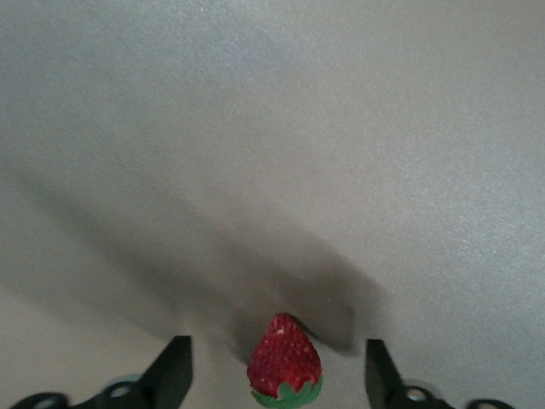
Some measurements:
distance from camera to the strawberry in inches? Digits only.
=> 5.2
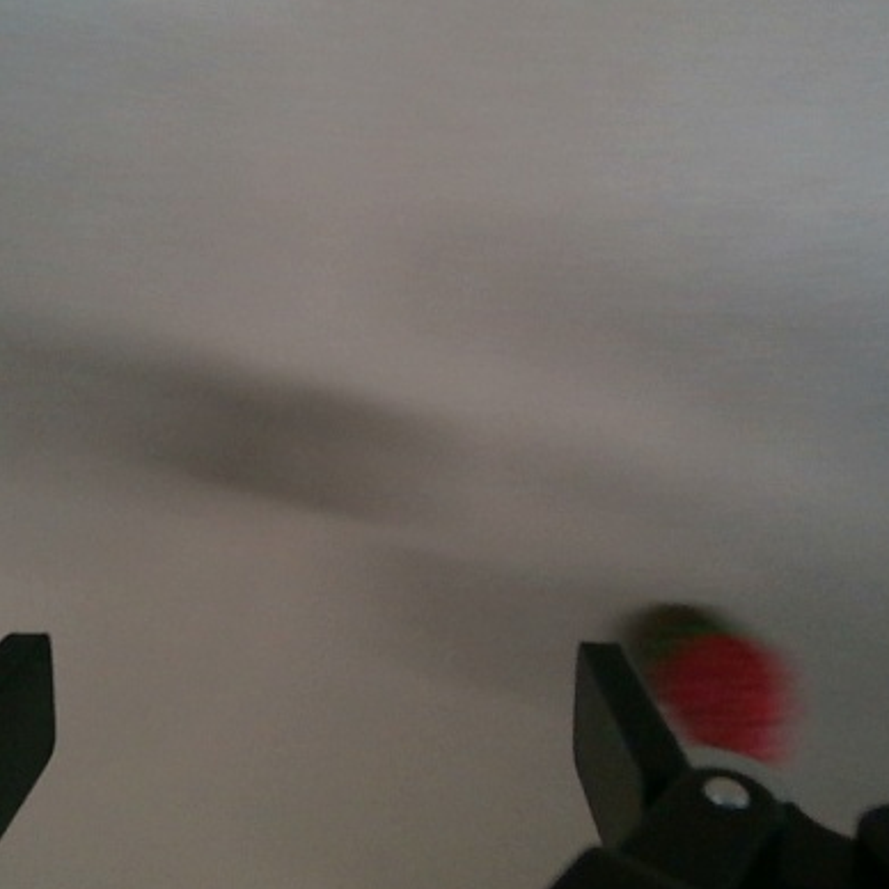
distance from camera to the strawberry seen at (727, 688) in inches? Digits only.
=> 8.3
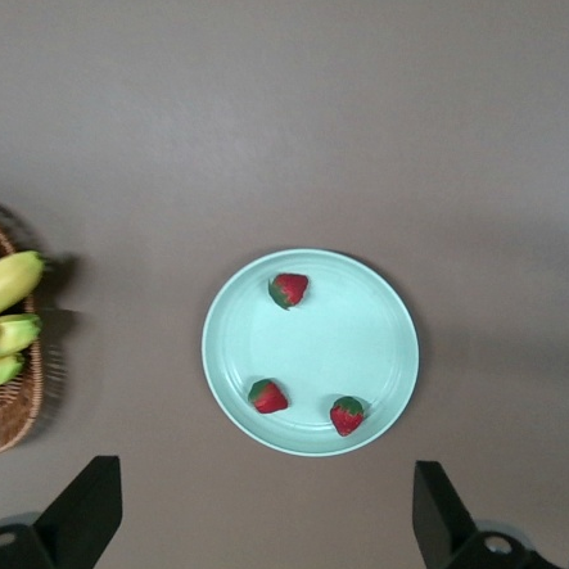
distance from camera to the pale mint-green plate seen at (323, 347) in inches? Digits only.
=> 18.6
